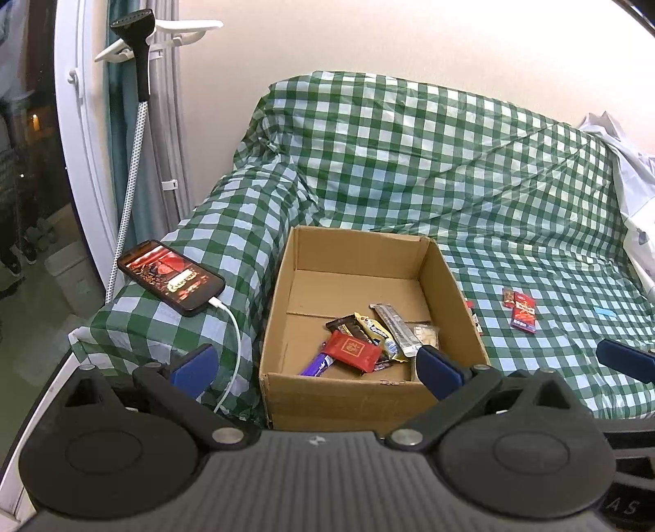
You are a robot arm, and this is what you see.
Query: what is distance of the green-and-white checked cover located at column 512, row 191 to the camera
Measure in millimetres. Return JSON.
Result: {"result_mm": 750}
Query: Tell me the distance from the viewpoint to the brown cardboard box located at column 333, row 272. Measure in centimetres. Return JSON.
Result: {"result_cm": 62.7}
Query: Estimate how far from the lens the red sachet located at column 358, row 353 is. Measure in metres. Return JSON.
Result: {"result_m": 0.423}
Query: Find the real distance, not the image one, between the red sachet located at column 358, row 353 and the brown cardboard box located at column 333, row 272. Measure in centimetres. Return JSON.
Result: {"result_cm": 23.7}
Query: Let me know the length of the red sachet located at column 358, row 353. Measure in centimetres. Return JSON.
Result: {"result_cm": 7.8}
